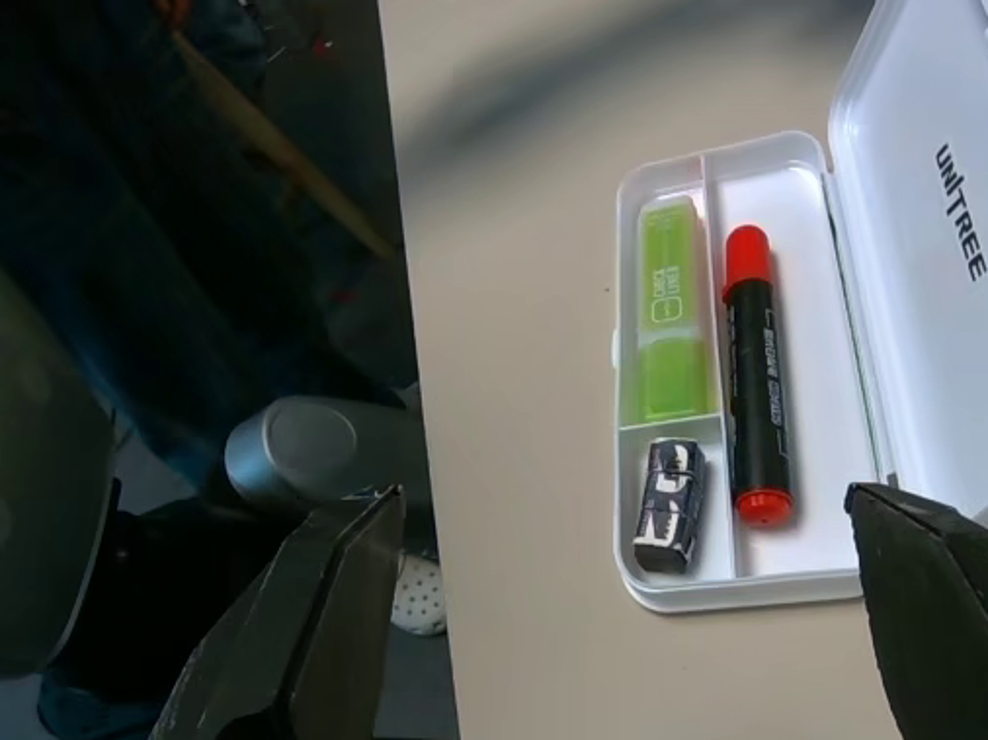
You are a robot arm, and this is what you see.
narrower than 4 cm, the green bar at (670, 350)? Yes
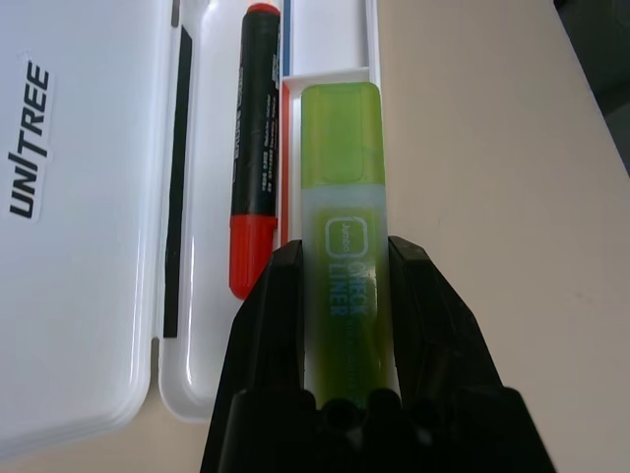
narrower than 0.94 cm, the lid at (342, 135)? No
